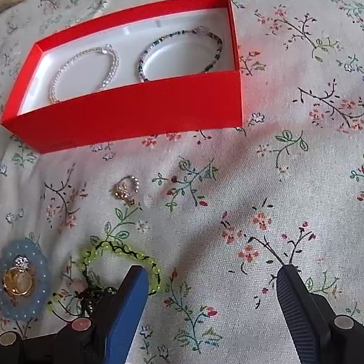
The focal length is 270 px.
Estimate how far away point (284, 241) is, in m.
0.153
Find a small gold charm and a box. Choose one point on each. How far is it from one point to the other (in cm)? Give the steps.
Small gold charm: at (126, 187), depth ≈ 18.0 cm
Box: at (134, 112), depth ≈ 16.1 cm
Offset across the image ≈ 4.8 cm
Depth offset = 18.0 - 16.1 = 1.9 cm
Total distance = √(offset across the image² + depth offset²) = √(4.8² + 1.9²) = 5.2 cm
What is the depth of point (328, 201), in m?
0.156
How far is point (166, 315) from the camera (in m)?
0.155
